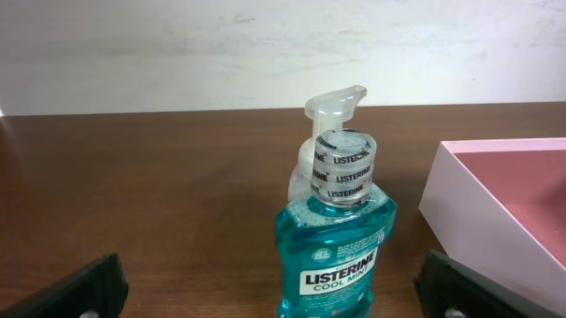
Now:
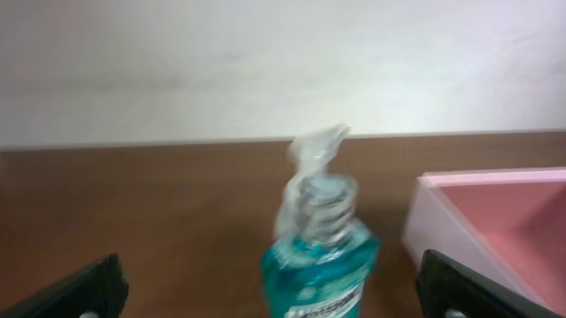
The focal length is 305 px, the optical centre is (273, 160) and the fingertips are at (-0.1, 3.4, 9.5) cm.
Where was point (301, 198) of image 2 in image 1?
[316, 156]
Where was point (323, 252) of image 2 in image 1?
[339, 212]
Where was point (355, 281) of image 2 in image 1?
[370, 247]
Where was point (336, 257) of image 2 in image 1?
[353, 218]
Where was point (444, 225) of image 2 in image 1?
[466, 192]
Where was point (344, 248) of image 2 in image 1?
[362, 209]
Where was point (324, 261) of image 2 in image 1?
[340, 220]
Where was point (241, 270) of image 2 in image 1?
[251, 237]
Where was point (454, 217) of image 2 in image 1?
[478, 183]
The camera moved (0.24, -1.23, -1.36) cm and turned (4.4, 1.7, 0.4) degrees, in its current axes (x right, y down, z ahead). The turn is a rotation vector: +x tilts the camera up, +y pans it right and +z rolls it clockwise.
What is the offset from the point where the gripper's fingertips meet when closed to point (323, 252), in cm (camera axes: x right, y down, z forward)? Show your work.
Match in image 1: (339, 212)
Lens distortion: small
Corrected for the turn = (339, 212) rotated by (-4.4, -1.7, -0.4) degrees = (331, 236)
Parallax in y = 236 - 252 = -16 px
Pixels from centre = 236 - 160 = 76 px
Depth = (focal length * move down - pixels from centre * move ahead) / parallax = (305 * (-1.23) - 76 * (-1.36)) / (-16) = (-375.15 - (-103.36)) / (-16) = -271.79 / (-16) = 17.0 cm
Right of the camera = (x - centre x) * depth / focal length = (323 - 273) * 17.0 / 305 = 2.8 cm
Down from the camera = (y - centre y) * depth / focal length = (252 - 160) * 17.0 / 305 = 5.1 cm
From the fingertips = (right, down, depth) - fingertips = (2.8, 5.1, 17.0) - (-0.1, 3.4, 9.5) = (2.9, 1.7, 7.5) cm
Between the fingers? no
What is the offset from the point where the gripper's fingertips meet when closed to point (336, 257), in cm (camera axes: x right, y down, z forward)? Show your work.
Match in image 1: (353, 218)
Lens distortion: small
Corrected for the turn = (353, 218) rotated by (-4.4, -1.7, -0.4) degrees = (345, 242)
Parallax in y = 242 - 257 = -15 px
Pixels from centre = 242 - 160 = 82 px
Depth = (focal length * move down - pixels from centre * move ahead) / parallax = (305 * (-1.23) - 82 * (-1.36)) / (-15) = (-375.15 - (-111.52)) / (-15) = -263.63 / (-15) = 17.6 cm
Right of the camera = (x - centre x) * depth / focal length = (336 - 273) * 17.6 / 305 = 3.6 cm
Down from the camera = (y - centre y) * depth / focal length = (257 - 160) * 17.6 / 305 = 5.6 cm
From the fingertips = (right, down, depth) - fingertips = (3.6, 5.6, 17.6) - (-0.1, 3.4, 9.5) = (3.7, 2.2, 8.1) cm
Between the fingers? no
